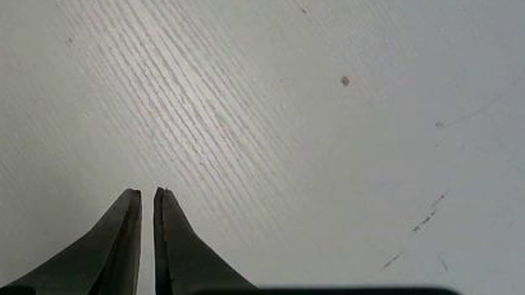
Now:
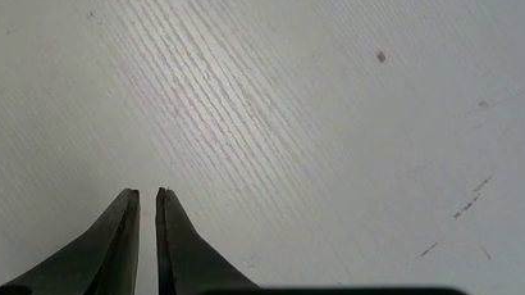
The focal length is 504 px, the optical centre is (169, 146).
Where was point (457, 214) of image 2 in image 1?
[417, 228]
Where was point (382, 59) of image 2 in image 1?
[346, 83]
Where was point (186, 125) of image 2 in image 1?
[162, 146]
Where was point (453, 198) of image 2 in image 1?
[413, 212]
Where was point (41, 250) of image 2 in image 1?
[22, 269]
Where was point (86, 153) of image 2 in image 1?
[66, 174]
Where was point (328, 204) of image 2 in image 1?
[297, 220]
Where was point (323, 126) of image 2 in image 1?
[291, 146]
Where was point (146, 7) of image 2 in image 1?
[123, 33]
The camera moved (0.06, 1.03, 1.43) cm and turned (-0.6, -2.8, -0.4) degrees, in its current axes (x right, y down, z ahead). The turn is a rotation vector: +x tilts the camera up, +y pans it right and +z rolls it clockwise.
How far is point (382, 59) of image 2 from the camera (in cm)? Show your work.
Match in image 1: (346, 83)
Lens distortion: small
Corrected for the turn = (346, 83) rotated by (0.6, 2.8, 0.4) degrees = (375, 78)
Shift in y = 78 − 59 = 19 px
Pixels from centre = 78 − 146 = -68 px
Depth = (focal length × move down − pixels from centre × move ahead) ÷ shift = (504 × 1.03 − (-68) × 1.43) ÷ 19 = (519.12 − (-97.24)) ÷ 19 = 616.36 ÷ 19 = 32.4 cm
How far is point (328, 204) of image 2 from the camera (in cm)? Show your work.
Match in image 1: (297, 220)
Lens distortion: small
Corrected for the turn = (297, 220) rotated by (0.6, 2.8, 0.4) degrees = (323, 217)
Shift in y = 217 − 204 = 13 px
Pixels from centre = 217 − 146 = 71 px
Depth = (focal length × move down − pixels from centre × move ahead) ÷ shift = (504 × 1.03 − 71 × 1.43) ÷ 13 = (519.12 − 101.53) ÷ 13 = 417.59 ÷ 13 = 32.1 cm
